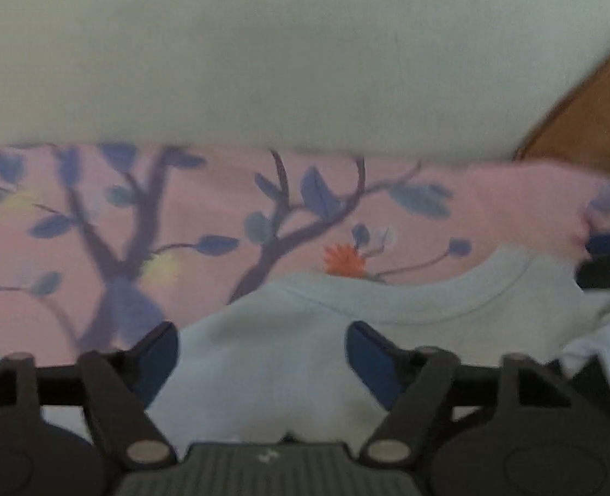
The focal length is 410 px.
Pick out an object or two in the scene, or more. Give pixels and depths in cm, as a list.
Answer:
- ribbed neckline (438, 302): 20.1 cm
- pale blue-white garment (274, 368): 17.3 cm

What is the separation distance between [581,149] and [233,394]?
0.409 meters

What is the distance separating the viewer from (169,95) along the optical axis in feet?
0.780

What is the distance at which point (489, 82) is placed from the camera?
0.285 meters

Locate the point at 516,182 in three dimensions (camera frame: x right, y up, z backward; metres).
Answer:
(0.186, 0.055, -0.319)

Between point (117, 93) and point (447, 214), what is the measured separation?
23.9 centimetres

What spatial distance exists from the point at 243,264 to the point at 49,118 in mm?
164

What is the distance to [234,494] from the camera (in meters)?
0.052

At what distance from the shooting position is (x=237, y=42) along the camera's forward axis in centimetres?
22.0

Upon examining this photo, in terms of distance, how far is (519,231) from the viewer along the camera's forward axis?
284 mm

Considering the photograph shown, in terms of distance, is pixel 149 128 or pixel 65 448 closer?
pixel 65 448

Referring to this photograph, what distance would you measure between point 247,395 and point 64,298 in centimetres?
10.8

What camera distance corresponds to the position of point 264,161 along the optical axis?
272mm

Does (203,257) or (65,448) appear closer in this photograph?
(65,448)

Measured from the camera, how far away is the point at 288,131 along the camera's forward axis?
284 mm

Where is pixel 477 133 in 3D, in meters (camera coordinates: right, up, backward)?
(0.154, 0.098, -0.329)

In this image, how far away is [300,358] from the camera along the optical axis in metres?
0.176

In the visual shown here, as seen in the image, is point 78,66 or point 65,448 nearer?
point 65,448
